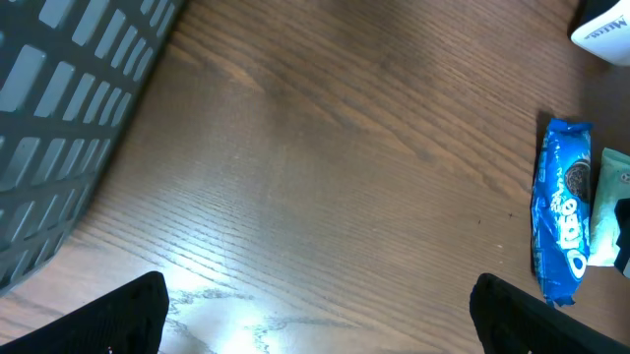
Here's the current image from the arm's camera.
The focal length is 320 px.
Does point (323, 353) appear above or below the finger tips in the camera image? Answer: below
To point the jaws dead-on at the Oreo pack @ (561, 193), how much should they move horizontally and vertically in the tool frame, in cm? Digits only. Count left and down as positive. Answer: -26, 9
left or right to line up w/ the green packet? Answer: right
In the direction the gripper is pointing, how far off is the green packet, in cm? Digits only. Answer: 23
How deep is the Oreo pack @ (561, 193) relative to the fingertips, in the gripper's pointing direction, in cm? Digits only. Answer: 22
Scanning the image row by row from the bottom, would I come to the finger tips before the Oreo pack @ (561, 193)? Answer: yes
